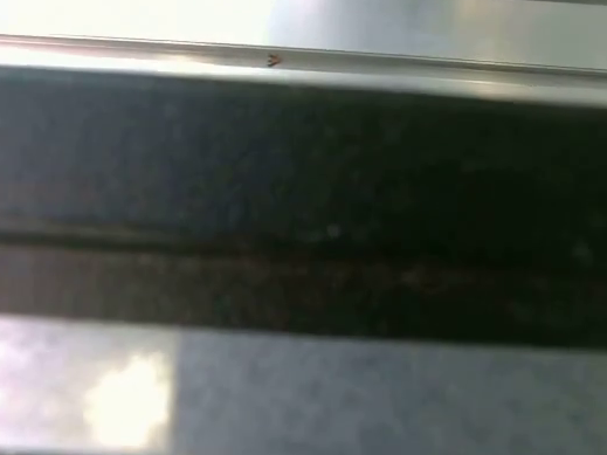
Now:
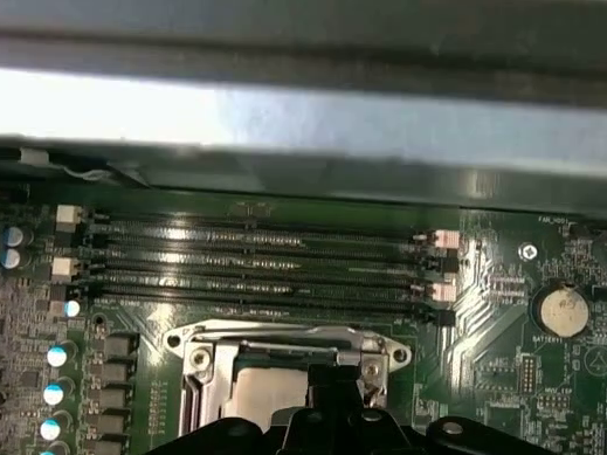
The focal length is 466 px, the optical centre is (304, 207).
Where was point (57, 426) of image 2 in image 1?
out of view
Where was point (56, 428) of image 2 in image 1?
out of view
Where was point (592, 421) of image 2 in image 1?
out of view
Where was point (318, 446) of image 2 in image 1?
out of view
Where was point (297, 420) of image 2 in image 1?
out of view
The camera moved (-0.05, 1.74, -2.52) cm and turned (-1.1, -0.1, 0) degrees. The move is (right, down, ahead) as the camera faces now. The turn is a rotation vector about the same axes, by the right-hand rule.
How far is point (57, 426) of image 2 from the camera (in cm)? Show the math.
Match in image 1: out of view, so can't triangulate
Depth ~ 18.1 cm
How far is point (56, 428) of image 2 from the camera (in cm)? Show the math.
Match in image 1: out of view, so can't triangulate
Depth ~ 18.1 cm
